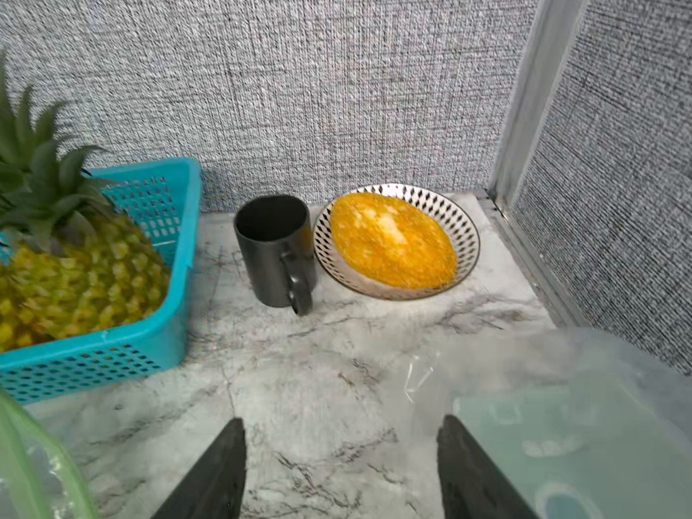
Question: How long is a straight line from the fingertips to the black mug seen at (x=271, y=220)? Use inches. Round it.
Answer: Around 13in, I'd say.

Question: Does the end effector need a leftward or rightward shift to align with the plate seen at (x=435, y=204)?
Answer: Right, I think.

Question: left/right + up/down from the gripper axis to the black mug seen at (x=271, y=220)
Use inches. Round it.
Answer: You'd move 3in to the left and 2in down.

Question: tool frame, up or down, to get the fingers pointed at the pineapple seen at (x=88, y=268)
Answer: Move the gripper down.

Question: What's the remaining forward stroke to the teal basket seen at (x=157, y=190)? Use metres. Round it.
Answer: That'd be 0.36m.

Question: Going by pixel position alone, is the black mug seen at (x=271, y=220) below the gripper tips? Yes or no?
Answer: No.

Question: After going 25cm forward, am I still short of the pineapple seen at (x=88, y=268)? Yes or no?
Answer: no

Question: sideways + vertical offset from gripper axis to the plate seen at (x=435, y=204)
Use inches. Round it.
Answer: It's 5in to the right and 3in down in the gripper's frame.

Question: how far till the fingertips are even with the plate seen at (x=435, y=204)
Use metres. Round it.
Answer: The plate seen at (x=435, y=204): 0.39m.

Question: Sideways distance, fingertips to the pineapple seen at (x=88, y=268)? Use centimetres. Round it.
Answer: It comes to 20cm to the left.

